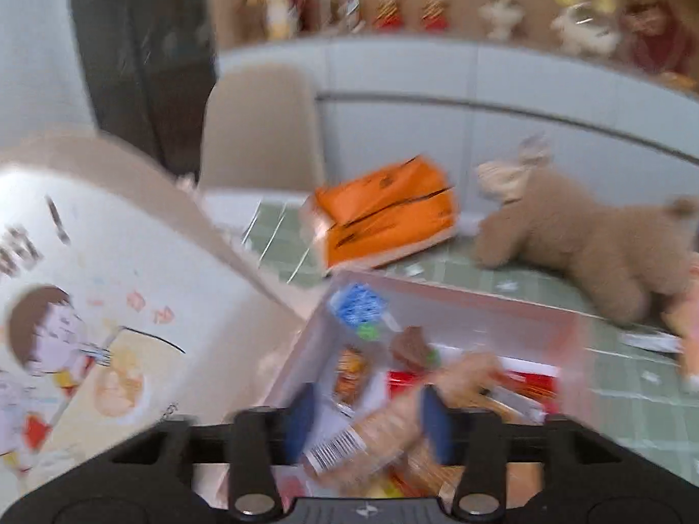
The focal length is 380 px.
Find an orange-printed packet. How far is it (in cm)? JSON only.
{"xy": [381, 217], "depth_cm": 37.4}
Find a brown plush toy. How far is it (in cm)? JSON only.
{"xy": [619, 254], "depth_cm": 30.3}
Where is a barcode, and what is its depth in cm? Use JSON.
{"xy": [325, 456], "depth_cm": 20.4}
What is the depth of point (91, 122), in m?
1.341
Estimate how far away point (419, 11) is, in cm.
98.3
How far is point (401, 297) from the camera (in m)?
0.300
